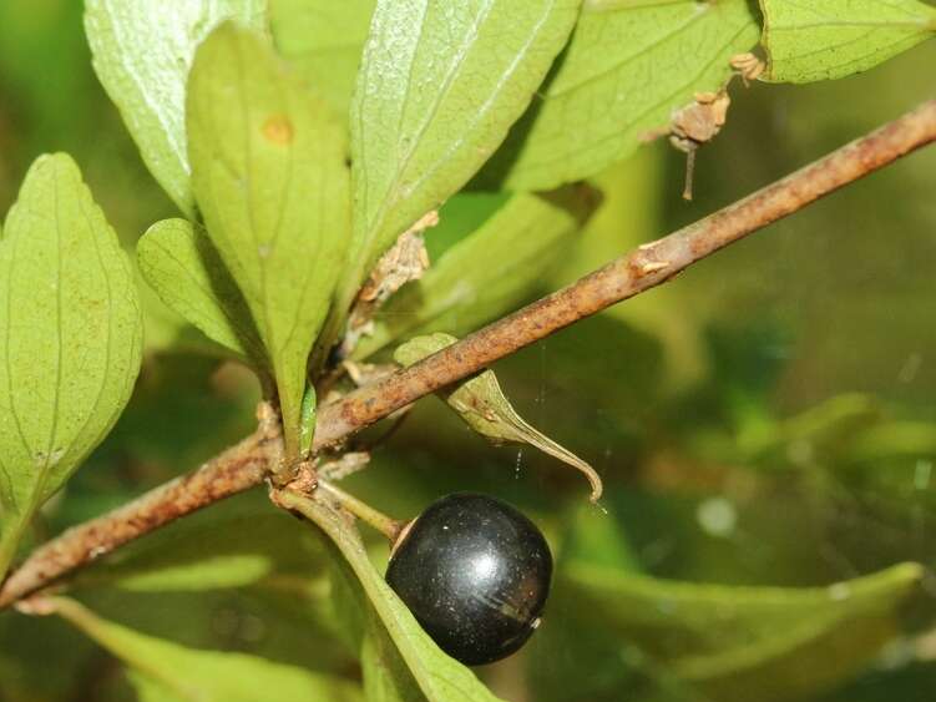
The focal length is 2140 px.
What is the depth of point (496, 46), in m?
0.08
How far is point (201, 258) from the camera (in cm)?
8.4
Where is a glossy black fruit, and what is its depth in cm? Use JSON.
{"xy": [472, 576], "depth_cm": 8.4}
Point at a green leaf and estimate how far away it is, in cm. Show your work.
Location: (272, 196)
Edges: (237, 28), (294, 453)
Size in the image = sqrt((294 - 237)^2 + (453 - 28)^2) = 429 px
True size ≈ 1.5 cm
Depth = focal length * true size / size in the image = 2140 * 1.5 / 429 = 7.5 cm
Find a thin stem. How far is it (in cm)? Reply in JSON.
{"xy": [364, 511], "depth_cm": 8.7}
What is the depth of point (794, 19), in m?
0.08
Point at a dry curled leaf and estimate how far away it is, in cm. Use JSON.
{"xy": [495, 409], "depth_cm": 8.2}
